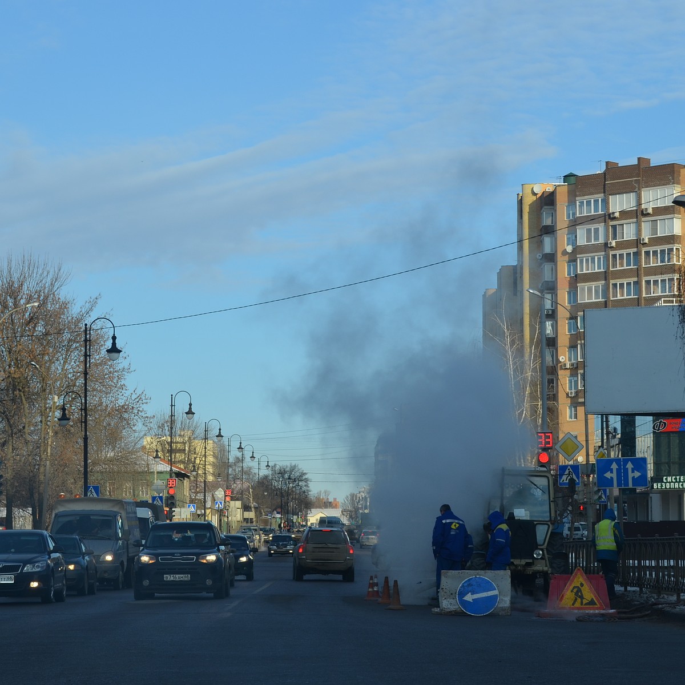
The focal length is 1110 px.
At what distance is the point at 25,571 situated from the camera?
21922 millimetres

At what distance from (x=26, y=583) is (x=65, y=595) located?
9.39ft

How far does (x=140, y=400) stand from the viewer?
5688 cm

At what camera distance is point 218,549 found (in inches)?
952

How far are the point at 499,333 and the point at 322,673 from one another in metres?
42.0

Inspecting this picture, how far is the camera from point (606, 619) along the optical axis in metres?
18.0

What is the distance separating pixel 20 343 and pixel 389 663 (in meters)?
43.3

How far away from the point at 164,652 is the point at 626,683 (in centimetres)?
517

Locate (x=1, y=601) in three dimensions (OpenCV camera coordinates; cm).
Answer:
(-729, 554, 2378)

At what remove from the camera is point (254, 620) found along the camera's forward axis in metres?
17.3

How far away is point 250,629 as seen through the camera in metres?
15.5

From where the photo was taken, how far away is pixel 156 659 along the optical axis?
11.7 meters

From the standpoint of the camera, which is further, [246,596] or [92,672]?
[246,596]

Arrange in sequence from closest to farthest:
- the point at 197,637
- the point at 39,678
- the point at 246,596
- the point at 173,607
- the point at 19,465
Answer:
the point at 39,678, the point at 197,637, the point at 173,607, the point at 246,596, the point at 19,465

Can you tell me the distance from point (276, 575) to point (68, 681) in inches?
1195

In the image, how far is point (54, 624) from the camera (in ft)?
55.9

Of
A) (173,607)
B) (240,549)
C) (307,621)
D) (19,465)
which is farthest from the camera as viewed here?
(19,465)

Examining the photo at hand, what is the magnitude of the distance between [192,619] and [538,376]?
51.4 m

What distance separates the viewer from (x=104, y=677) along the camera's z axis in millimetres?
10156

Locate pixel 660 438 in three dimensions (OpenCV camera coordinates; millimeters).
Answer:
(19616, 5929, 68625)

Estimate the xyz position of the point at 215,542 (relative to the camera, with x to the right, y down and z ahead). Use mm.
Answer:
(-2809, 4425, 24625)

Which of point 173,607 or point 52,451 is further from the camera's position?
point 52,451

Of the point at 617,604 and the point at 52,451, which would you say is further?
the point at 52,451
